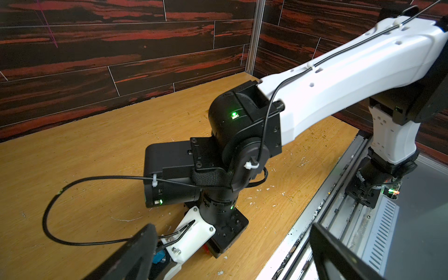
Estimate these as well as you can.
- Relative to the TCP, is the woven sleeve at 208,178 off to the right? (yes/no)
- No
- How far does the hand have to reach forward to get level with the woven sleeve at 208,178?
- 74mm
